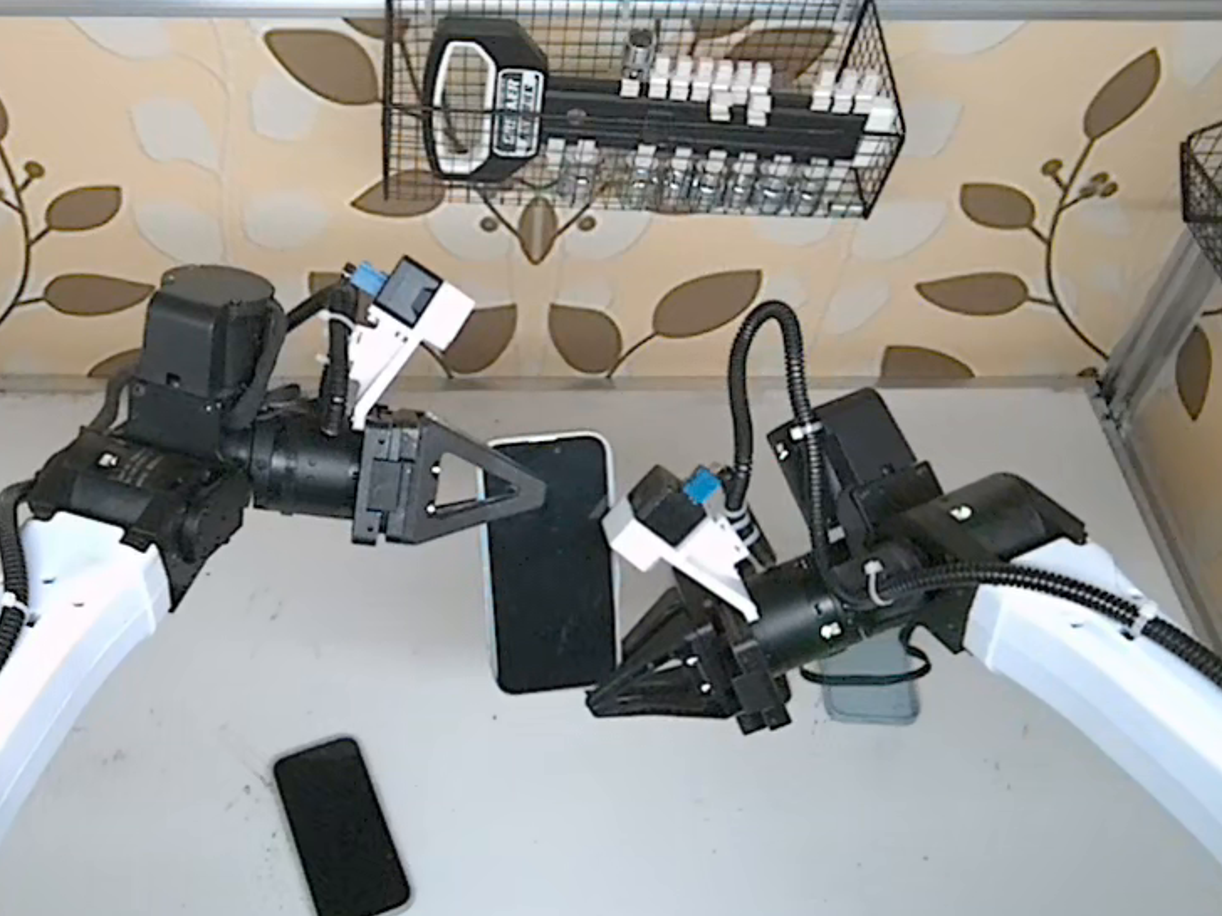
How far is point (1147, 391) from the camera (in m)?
1.225
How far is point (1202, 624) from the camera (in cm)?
110.3
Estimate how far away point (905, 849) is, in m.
0.920
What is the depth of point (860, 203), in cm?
90.8
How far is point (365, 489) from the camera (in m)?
0.619
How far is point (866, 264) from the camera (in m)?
1.157
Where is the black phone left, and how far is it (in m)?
(344, 843), 0.920 m
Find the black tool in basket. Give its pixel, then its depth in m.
(494, 103), 0.847 m
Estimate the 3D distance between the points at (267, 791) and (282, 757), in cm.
2.9
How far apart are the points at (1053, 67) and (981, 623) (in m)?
0.638
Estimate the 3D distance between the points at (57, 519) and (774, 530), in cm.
38.9
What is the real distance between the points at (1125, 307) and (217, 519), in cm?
98.1
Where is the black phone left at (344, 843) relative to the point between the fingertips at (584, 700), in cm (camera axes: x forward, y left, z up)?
20.2, 15.8, -13.7
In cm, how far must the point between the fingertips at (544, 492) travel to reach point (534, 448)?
2.4
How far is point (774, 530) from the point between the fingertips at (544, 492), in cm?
14.0
